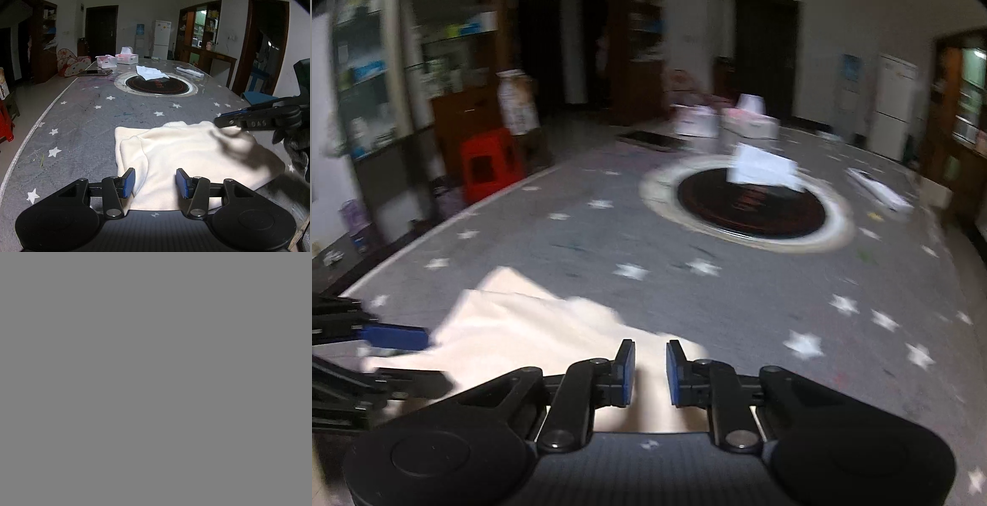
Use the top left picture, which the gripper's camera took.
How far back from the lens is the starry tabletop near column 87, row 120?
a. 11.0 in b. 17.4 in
a
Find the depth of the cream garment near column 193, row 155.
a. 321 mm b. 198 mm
b
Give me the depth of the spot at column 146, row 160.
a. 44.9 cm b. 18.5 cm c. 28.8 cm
b
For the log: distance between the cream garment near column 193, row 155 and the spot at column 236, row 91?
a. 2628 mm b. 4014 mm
a
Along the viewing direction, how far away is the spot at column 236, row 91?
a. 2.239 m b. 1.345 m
a
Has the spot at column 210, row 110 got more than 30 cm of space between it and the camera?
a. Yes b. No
a
